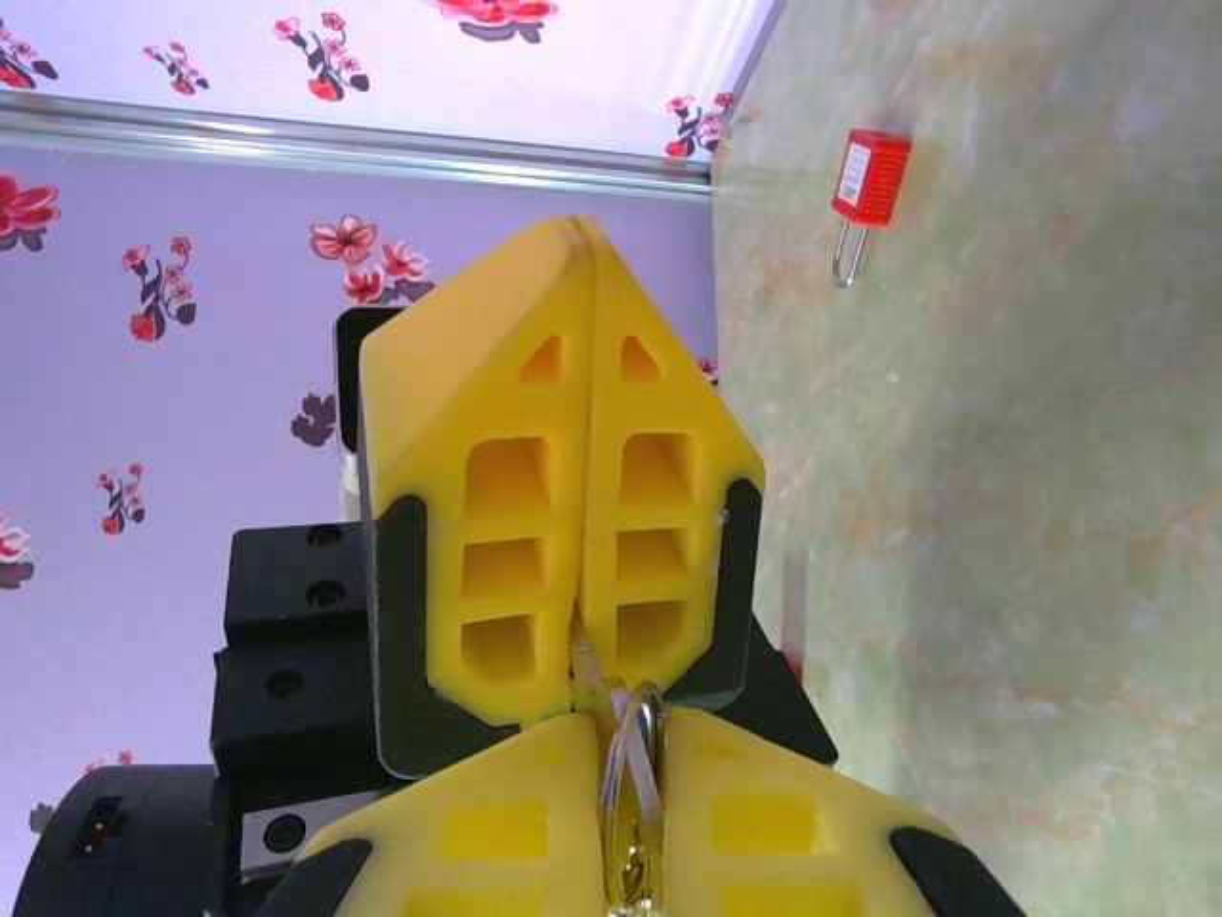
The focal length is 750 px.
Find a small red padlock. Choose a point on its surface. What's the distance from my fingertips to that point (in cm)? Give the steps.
Where the fingertips would meet: at (630, 751), depth ≈ 9.3 cm
Small red padlock: at (875, 157), depth ≈ 40.0 cm
Ahead = object depth − fingertip depth = 40.0 − 9.3 = 30.7 cm
Right of the fingertips ≈ 13.8 cm
Down from the fingertips ≈ -20.0 cm
Distance = √(ahead² + right² + down²) = √(30.7² + 13.8² + (-20.0)²) = 39.2 cm
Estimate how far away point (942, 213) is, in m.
0.367
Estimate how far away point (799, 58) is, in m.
0.553
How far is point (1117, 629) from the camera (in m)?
0.256
